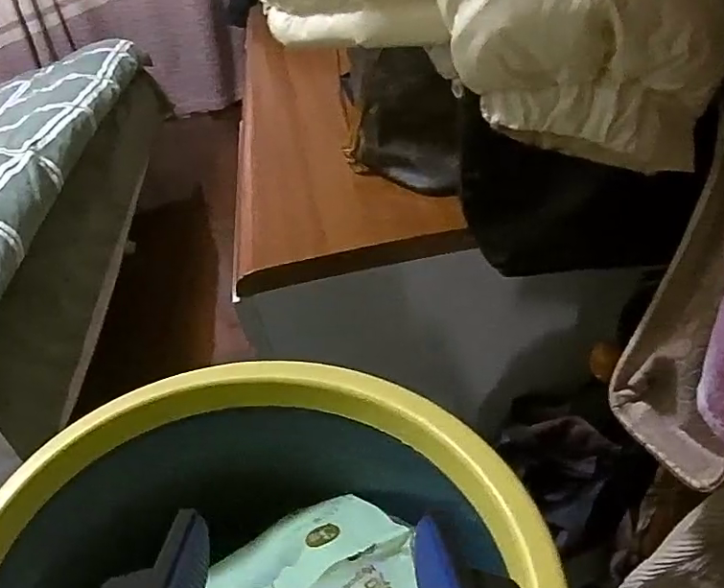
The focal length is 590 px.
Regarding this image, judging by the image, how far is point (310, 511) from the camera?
10.26 inches

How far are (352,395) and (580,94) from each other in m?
0.142

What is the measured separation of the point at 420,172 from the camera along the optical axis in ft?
1.960

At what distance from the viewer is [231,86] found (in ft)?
8.816

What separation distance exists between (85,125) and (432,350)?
107.3 centimetres

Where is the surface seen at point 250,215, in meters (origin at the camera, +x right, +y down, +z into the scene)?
(-0.121, -0.088, 0.638)

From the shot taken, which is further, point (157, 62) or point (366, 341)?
point (157, 62)

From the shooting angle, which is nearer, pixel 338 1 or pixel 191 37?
pixel 338 1

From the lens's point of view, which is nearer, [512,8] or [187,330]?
[512,8]

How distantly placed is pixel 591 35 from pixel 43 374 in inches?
38.35

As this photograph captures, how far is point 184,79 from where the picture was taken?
8.569 feet

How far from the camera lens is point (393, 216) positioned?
1.904 feet

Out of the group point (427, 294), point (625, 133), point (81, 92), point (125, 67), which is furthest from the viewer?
point (125, 67)

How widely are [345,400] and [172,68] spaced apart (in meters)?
2.751

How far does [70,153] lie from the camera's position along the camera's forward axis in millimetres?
1148

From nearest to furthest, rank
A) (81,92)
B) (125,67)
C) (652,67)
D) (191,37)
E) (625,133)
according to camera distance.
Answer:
(652,67), (625,133), (81,92), (125,67), (191,37)

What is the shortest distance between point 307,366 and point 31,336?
0.830m

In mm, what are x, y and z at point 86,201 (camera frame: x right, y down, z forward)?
(-619, -227, 1234)

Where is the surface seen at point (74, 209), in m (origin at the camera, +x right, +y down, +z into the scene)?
(-0.612, -0.199, 1.158)

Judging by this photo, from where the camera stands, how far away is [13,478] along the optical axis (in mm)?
214

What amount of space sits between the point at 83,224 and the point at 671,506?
1.206 metres

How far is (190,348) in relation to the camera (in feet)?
4.937

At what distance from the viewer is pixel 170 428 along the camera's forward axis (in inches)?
9.74
